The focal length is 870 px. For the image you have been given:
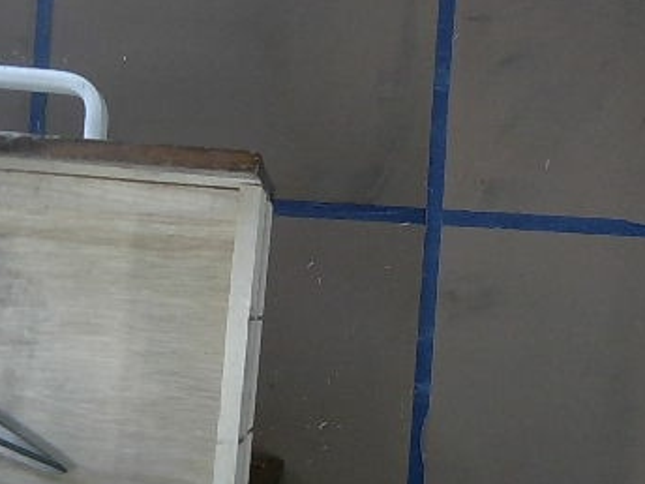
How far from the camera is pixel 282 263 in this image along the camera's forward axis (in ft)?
1.74

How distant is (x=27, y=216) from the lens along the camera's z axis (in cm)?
41.7

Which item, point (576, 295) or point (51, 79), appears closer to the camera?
point (51, 79)

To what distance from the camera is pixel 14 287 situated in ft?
1.36

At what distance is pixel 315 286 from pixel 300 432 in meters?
0.09

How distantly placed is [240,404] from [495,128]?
257mm

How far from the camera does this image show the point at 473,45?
1.735 feet

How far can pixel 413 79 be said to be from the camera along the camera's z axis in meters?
0.53

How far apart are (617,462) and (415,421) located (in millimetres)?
125

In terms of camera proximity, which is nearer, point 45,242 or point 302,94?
point 45,242

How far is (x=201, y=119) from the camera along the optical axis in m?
0.53

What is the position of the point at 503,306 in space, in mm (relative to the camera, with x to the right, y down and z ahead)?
(110, 39, 526)

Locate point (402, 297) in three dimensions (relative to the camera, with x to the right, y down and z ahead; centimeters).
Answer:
(4.8, 3.4, 52.8)

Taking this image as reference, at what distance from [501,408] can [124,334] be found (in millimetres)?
240

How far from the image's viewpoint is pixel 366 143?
530 millimetres

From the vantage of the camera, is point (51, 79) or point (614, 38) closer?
point (51, 79)

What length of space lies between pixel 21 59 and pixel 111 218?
0.607ft

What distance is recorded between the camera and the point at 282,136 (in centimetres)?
53.2

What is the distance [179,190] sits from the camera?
0.38 m

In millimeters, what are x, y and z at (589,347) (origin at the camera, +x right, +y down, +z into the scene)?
(162, 64, 525)

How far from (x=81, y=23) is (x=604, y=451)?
0.41m
